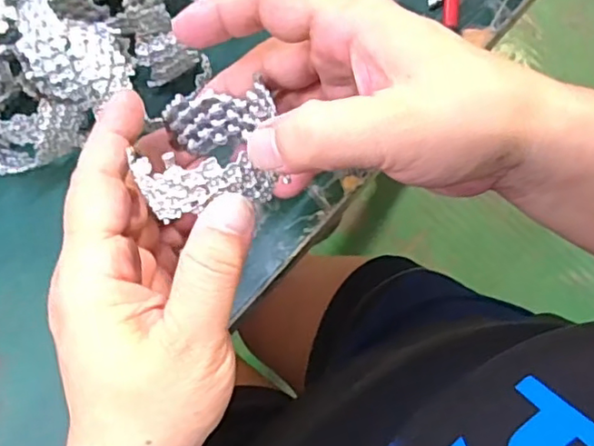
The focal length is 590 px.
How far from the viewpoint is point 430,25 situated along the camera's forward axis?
0.676 feet

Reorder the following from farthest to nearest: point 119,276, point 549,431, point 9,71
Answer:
1. point 9,71
2. point 119,276
3. point 549,431

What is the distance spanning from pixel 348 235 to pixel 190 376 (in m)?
0.866

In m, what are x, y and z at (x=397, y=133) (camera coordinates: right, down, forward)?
(0.032, -0.028, 0.185)

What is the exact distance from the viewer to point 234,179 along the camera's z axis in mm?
208

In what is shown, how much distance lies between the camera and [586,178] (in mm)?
207

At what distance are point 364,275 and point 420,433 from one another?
0.308 metres

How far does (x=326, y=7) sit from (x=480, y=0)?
168 mm

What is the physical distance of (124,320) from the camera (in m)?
0.203

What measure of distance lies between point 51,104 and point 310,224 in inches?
5.34

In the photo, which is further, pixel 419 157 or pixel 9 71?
pixel 9 71

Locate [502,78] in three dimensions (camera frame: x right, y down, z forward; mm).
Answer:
(69, -48, 193)

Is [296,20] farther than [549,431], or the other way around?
[296,20]

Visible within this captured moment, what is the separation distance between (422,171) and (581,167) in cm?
6.3

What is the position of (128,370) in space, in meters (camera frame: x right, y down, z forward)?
(-0.053, 0.048, 0.197)

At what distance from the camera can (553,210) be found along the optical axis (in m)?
0.231

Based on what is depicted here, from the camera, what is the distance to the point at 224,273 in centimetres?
20.1

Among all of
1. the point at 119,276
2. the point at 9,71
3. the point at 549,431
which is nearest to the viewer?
the point at 549,431

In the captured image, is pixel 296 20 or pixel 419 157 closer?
pixel 419 157

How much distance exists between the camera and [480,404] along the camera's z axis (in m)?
0.204

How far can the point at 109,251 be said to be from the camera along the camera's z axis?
0.687ft

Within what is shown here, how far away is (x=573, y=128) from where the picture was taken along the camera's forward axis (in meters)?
0.199

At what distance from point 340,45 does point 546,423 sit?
0.469 feet
